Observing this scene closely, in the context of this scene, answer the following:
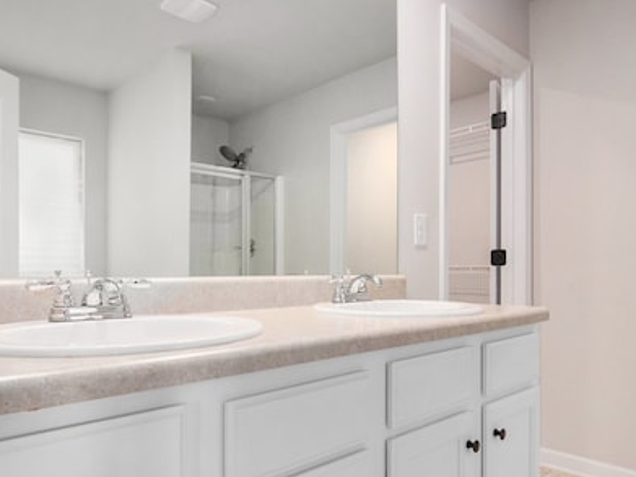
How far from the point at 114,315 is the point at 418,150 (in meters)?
1.31

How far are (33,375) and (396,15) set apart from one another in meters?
1.77

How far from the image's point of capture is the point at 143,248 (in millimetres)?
1280

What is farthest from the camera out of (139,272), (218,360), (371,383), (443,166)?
(443,166)

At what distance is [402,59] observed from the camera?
1933mm

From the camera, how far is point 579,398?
2392mm

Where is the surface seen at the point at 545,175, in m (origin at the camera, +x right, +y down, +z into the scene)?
(1.19, -0.32, 2.59)

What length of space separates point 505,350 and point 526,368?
160mm

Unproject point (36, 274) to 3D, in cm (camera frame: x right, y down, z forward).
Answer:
(-62, 8, 113)

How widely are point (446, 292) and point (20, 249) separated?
1.54 m

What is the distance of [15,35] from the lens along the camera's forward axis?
3.72 ft

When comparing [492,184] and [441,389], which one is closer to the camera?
[441,389]

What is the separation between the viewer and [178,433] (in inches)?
26.8

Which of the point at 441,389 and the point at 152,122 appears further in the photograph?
the point at 152,122

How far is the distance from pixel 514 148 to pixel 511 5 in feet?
2.32

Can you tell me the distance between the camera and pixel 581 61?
8.25ft

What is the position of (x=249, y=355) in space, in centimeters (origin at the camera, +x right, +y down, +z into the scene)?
(-10, 18, 74)

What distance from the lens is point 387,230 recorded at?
6.19 ft

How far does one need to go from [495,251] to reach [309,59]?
1484 millimetres

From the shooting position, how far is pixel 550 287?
2537 mm

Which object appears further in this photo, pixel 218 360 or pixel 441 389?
pixel 441 389

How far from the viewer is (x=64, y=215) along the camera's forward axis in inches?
46.5

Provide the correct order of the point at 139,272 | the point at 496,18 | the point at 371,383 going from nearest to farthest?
the point at 371,383, the point at 139,272, the point at 496,18
